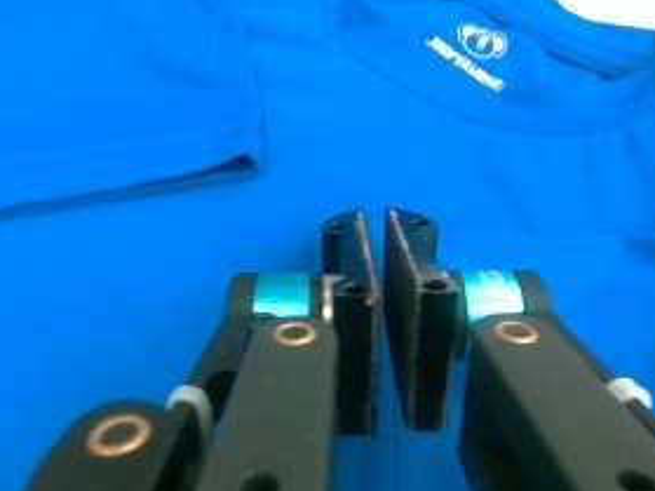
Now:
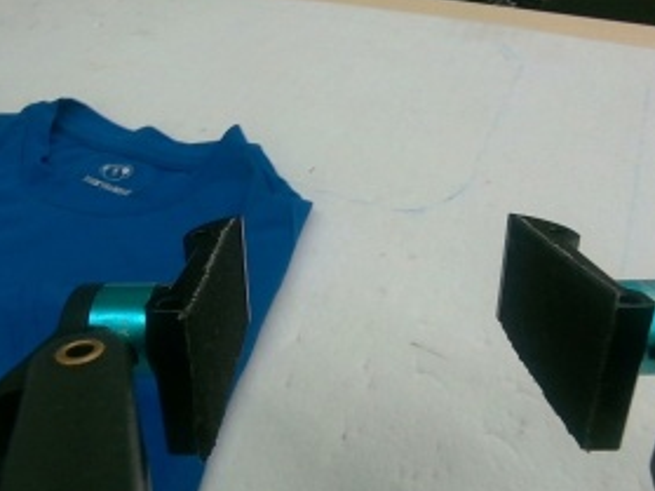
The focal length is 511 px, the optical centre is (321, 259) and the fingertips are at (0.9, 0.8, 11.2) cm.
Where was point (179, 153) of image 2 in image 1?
[581, 35]
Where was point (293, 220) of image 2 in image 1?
out of view
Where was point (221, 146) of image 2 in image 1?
out of view
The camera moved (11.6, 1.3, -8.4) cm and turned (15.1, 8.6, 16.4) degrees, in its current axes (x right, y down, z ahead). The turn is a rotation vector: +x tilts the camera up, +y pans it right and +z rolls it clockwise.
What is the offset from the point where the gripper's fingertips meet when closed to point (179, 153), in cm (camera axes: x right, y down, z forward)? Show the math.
Match in image 1: (581, 35)
Lens distortion: small
Without the rotation = (581, 35) rotated by (-15.1, -8.6, -16.4) degrees = (429, 144)
Shift in x = 429 − 179 = 250 px
Pixels from centre = 429 − 321 = 108 px
Depth = (focal length × move right − pixels from centre × move ahead) / shift = (511 × 11.6 − 108 × (-8.4)) / 250 = (5927.6 − (-907.2)) / 250 = 6834.8 / 250 = 27.3 cm
Right of the camera = (x − centre x) × depth / focal length = (179 − 321) × 27.3 / 511 = -7.6 cm
Down from the camera = (y − centre y) × depth / focal length = (153 − 259) × 27.3 / 511 = -5.7 cm
Offset = (right, down, depth) − fingertips = (-7.6, -5.7, 27.3) − (0.9, 0.8, 11.2) = (-8.5, -6.5, 16.1) cm
Would closing now pinch that exact spot? no
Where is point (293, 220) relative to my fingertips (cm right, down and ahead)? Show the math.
Match in image 1: out of view, so can't triangulate
Estimated depth ≈ 22.7 cm
Right of the camera = (x − centre x) × depth / focal length = (293 − 321) × 22.7 / 511 = -1.2 cm
Down from the camera = (y − centre y) × depth / focal length = (220 − 259) × 22.7 / 511 = -1.7 cm
Offset = (right, down, depth) − fingertips = (-1.2, -1.7, 22.7) − (0.9, 0.8, 11.2) = (-2.1, -2.5, 11.5) cm
Would closing now pinch that exact spot? no
